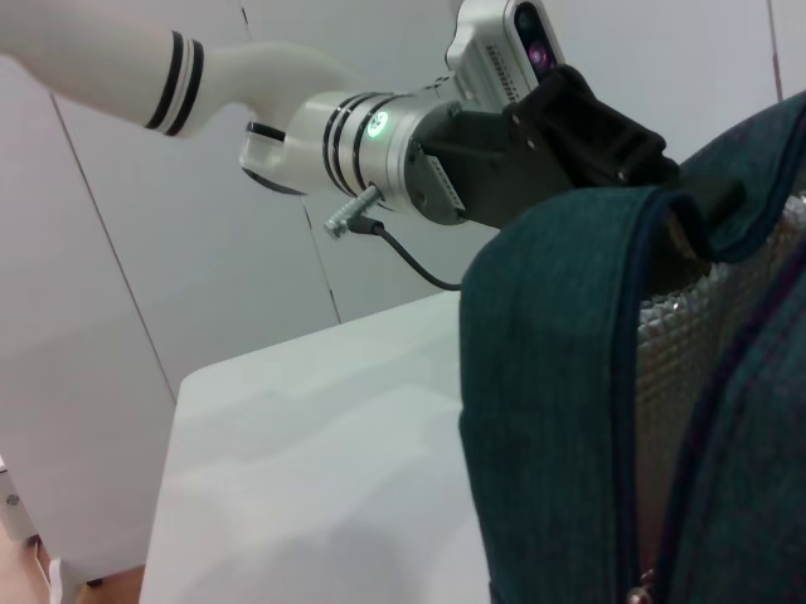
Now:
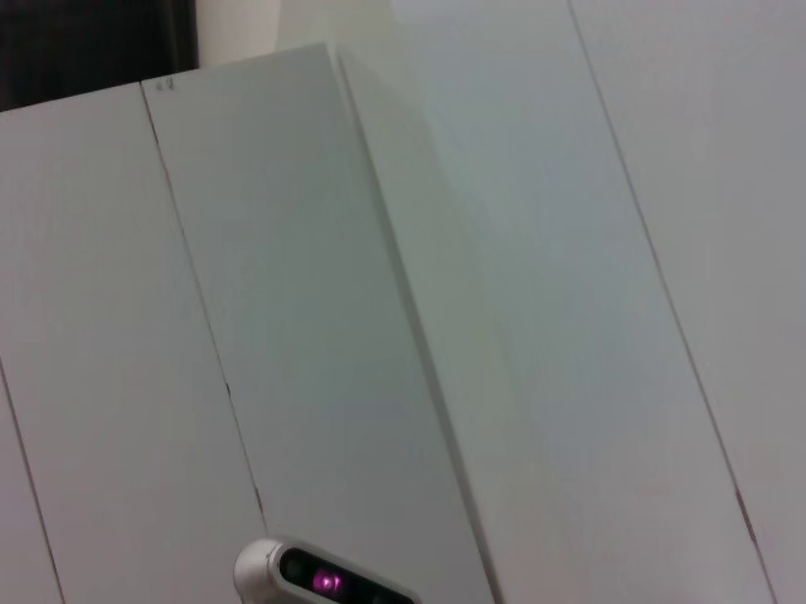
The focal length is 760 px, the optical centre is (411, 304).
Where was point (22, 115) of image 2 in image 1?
out of view
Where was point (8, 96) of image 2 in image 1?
out of view
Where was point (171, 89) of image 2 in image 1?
out of view
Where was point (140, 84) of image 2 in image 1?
out of view
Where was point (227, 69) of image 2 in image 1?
out of view
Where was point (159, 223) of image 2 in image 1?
out of view
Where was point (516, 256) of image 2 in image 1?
out of view
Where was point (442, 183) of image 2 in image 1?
out of view
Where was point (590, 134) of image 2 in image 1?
out of view
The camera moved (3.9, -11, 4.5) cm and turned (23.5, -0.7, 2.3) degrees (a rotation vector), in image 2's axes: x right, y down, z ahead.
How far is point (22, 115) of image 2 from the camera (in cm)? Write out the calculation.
Same point in image 1: out of view, so can't triangulate
Estimated depth ≈ 140.5 cm
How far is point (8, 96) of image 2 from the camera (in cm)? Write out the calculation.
Same point in image 1: out of view, so can't triangulate
Estimated depth ≈ 312.2 cm
